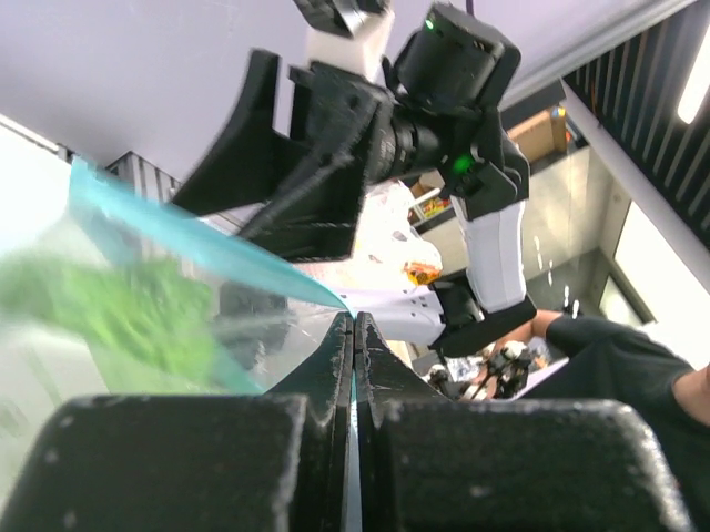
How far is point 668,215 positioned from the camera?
3665 mm

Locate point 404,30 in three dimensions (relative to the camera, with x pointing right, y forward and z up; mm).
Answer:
(61, 564, 301)

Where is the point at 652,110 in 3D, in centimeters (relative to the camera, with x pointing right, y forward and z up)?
(232.0, 338.3, 118.7)

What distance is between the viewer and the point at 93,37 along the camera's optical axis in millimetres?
447

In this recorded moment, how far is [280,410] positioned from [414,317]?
0.468 m

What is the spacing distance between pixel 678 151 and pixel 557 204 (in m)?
1.172

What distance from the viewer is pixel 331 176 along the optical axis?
0.748ft

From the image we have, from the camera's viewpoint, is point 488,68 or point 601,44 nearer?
point 488,68

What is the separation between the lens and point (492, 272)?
0.456m

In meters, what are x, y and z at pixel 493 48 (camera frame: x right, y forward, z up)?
(0.080, 0.257, 0.127)

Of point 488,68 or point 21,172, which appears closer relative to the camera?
point 488,68

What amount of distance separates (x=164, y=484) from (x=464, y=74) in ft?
0.920

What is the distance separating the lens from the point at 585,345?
111.8cm

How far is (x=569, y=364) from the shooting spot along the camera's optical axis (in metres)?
1.122

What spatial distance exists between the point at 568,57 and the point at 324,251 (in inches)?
23.88

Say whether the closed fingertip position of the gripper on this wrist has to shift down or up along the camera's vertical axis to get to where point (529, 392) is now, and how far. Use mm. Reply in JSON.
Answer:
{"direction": "down", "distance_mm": 320}

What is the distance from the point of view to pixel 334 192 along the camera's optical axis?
23.5 cm

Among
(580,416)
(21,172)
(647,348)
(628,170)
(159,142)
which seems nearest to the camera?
(580,416)

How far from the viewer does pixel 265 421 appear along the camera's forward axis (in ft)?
0.109

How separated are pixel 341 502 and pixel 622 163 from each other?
4718 mm

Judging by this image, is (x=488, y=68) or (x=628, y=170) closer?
(x=488, y=68)

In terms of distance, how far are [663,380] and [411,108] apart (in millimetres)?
1051

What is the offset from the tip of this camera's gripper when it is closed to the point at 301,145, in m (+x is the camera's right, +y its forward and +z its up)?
(-0.034, 0.125, 0.091)

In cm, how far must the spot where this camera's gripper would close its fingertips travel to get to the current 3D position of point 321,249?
10.5

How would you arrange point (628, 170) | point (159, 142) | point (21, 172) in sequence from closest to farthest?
1. point (21, 172)
2. point (159, 142)
3. point (628, 170)

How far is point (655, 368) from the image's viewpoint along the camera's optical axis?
1.030 metres

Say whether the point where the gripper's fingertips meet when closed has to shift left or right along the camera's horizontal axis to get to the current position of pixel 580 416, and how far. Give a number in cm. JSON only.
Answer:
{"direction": "right", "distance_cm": 1.9}
